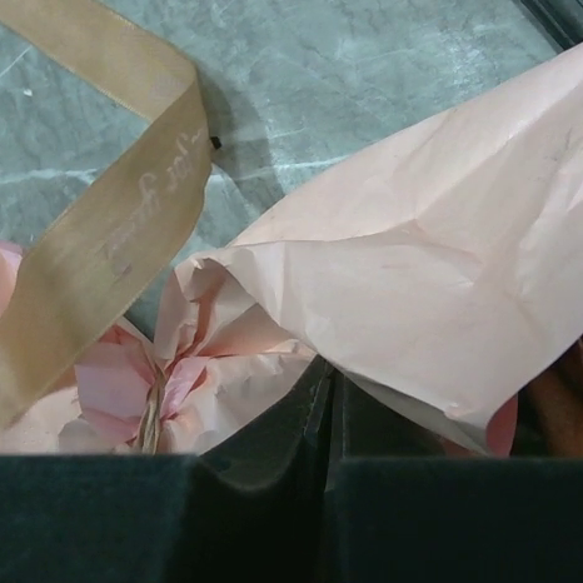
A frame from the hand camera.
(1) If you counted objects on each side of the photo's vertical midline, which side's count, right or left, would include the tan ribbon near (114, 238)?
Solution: left
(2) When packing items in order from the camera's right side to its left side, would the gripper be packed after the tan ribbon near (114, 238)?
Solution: no
